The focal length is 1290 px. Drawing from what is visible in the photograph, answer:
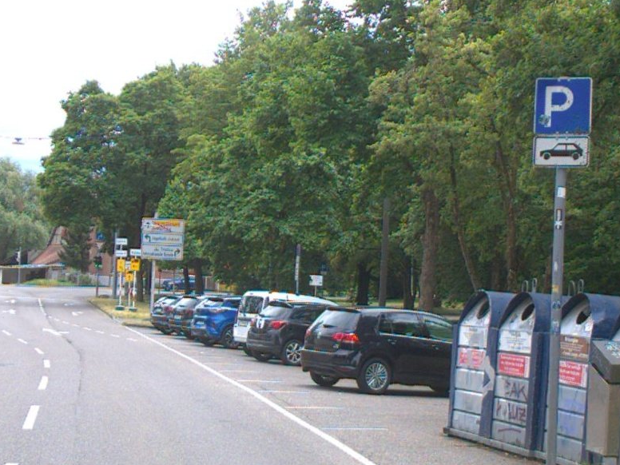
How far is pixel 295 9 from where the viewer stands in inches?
1467

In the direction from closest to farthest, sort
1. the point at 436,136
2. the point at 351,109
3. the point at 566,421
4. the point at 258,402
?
the point at 566,421 → the point at 258,402 → the point at 436,136 → the point at 351,109

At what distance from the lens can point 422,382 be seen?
22619 millimetres

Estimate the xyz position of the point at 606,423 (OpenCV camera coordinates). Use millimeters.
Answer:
(2351, 1446, 10394)

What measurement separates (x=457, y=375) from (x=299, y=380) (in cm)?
938

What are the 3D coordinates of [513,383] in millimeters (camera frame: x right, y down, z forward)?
(2182, 1546, 14026)

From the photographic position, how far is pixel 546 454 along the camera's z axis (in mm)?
13319

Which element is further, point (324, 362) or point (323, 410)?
point (324, 362)

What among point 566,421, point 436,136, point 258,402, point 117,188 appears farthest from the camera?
point 117,188

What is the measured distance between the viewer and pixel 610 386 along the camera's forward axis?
10378 millimetres

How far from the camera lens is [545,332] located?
13.5 m

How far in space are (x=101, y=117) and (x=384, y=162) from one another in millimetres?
46051

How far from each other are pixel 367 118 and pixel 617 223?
8507 mm

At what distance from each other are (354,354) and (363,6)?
49.2ft

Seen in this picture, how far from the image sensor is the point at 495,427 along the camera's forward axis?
14.2 meters

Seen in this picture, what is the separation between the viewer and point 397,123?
1362 inches

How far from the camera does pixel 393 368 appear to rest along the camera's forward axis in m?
22.4

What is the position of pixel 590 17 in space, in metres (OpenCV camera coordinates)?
(4.24, -3.10, 20.11)

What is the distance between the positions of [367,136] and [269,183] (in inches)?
640

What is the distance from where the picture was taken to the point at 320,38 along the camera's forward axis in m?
36.6

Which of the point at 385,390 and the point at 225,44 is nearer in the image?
the point at 385,390

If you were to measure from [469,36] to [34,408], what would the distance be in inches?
629
